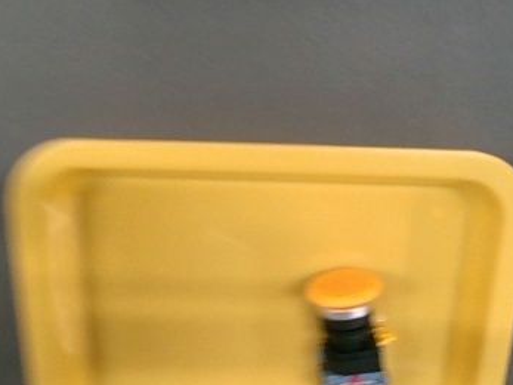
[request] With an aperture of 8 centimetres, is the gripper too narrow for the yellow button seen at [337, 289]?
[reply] no
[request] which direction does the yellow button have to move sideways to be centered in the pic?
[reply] left
